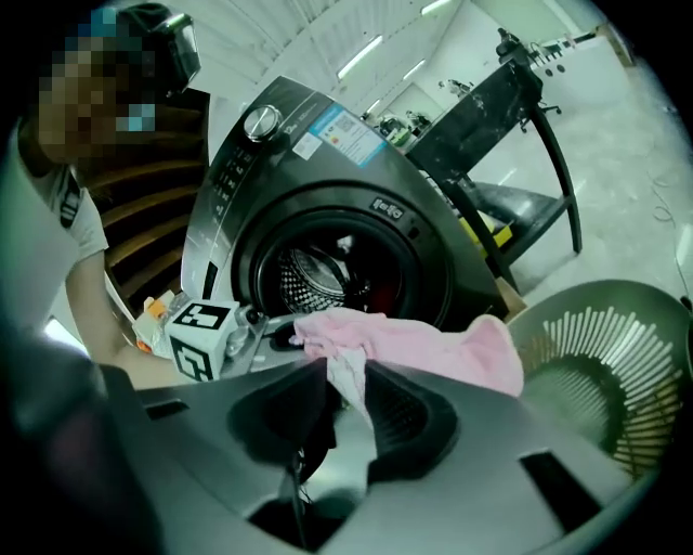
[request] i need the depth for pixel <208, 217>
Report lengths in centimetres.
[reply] 25.2
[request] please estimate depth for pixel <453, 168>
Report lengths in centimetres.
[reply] 32.5
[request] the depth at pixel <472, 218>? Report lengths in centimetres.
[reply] 40.6
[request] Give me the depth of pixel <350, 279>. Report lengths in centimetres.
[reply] 81.0
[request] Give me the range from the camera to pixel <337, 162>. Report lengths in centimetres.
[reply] 21.8
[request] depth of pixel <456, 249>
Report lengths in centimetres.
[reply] 28.7
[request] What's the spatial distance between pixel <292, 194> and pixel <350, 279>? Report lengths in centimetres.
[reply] 59.1
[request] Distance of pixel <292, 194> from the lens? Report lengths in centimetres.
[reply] 24.4
